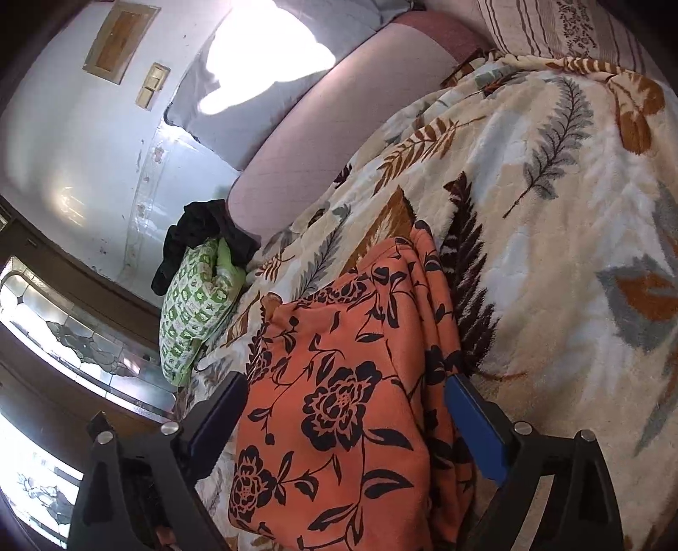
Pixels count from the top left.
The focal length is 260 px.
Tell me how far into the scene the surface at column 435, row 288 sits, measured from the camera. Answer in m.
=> 0.189
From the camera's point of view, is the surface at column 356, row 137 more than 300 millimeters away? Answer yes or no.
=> Yes.
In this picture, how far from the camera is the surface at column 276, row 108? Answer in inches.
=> 19.4
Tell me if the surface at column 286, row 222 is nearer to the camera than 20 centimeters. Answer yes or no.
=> No.
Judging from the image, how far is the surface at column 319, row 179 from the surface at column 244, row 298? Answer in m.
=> 0.356
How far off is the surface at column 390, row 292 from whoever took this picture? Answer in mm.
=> 184
